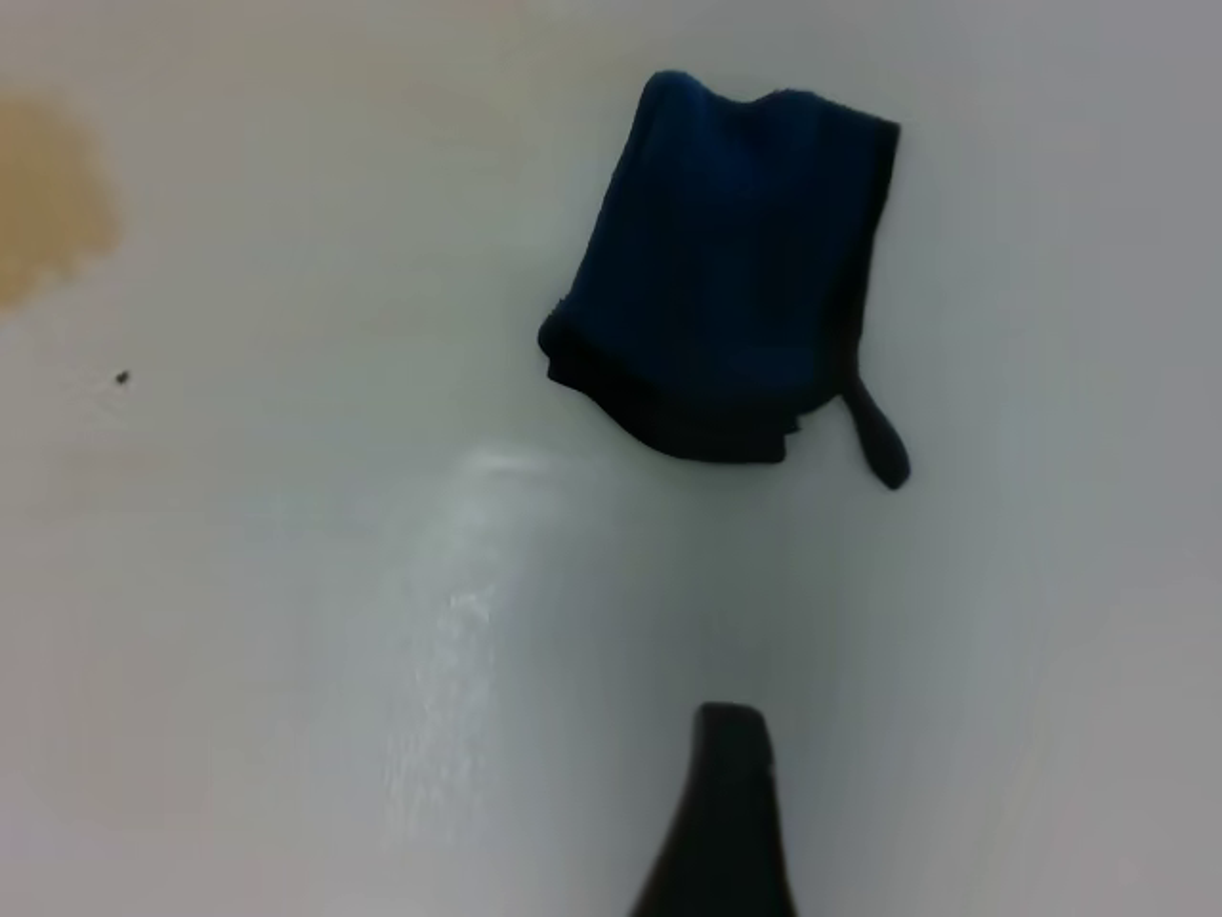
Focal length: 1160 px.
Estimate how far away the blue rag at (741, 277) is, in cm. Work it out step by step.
True size ~ 13.3 cm
Edges: (716, 462), (767, 94)
Apparent size = sqrt((767 - 716)**2 + (462 - 94)**2) = 372 px
Distance from the camera = focal length * true size / apparent size = 1160 * 13.3 / 372 = 41.5 cm
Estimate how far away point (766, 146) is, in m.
0.409
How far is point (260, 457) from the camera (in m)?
0.390
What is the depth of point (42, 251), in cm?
39.1
